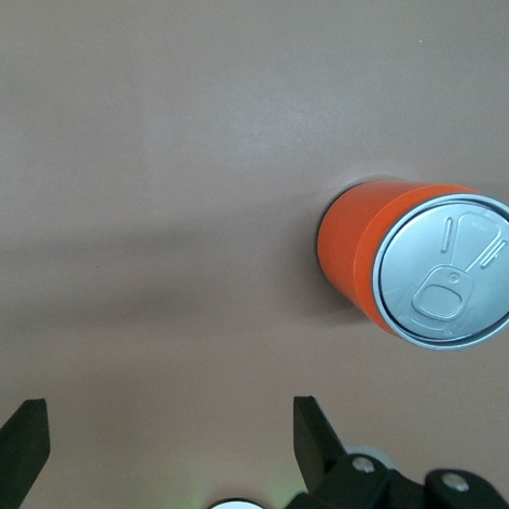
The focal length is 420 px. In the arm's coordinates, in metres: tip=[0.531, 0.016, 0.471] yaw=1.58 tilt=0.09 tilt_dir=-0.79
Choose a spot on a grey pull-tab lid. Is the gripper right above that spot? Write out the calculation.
Grey pull-tab lid: pixel (456, 263)
Going straight down, the gripper lands at: (209, 235)
Error right in the image ≈ 0.259 m
Error up in the image ≈ -0.002 m
Image right, in the arm's axes = (cos(yaw), sin(yaw)) = (cos(1.58), sin(1.58)) = (-0.009, 1.000)
Image up, in the arm's axes = (-sin(yaw), cos(yaw)) = (-1.000, -0.009)
Move = error right × image right + error up × image up = 0.259 × (-0.009, 1.000) + (-0.002) × (-1.000, -0.009) = (0.000, 0.259) m
Target = tip + move = (0.531, 0.016) + (0.000, 0.259) = (0.531, 0.275) m
Length of the move = √(0.000² + 0.259²) = 0.259 m
Lined up (within 0.02 m)? 0.259 ≥ 0.02, so no
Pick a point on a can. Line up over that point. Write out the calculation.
Can: pixel (435, 260)
Going straight down, the gripper lands at: (209, 235)
Error right in the image ≈ 0.237 m
Error up in the image ≈ 0.001 m
Image right, in the arm's axes = (cos(yaw), sin(yaw)) = (cos(1.58), sin(1.58)) = (-0.009, 1.000)
Image up, in the arm's axes = (-sin(yaw), cos(yaw)) = (-1.000, -0.009)
Move = error right × image right + error up × image up = 0.237 × (-0.009, 1.000) + 0.001 × (-1.000, -0.009) = (-0.003, 0.237) m
Target = tip + move = (0.531, 0.016) + (-0.003, 0.237) = (0.528, 0.253) m
Length of the move = √((-0.003)² + 0.237²) = 0.237 m
Lined up before moving (within 0.02 m)? 0.237 ≥ 0.02, so no
